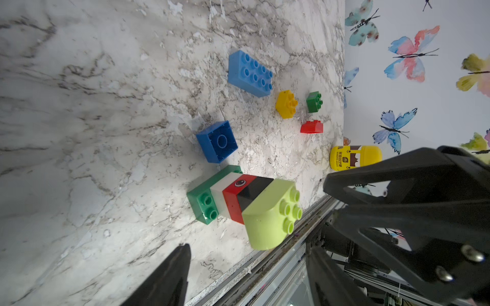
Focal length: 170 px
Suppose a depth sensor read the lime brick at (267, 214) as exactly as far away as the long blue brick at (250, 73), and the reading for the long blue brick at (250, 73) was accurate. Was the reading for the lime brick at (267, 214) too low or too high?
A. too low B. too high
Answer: B
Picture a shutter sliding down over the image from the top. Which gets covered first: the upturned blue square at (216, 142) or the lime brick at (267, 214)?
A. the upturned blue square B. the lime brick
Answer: A
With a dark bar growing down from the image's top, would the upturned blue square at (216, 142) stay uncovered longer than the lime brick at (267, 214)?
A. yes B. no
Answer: B
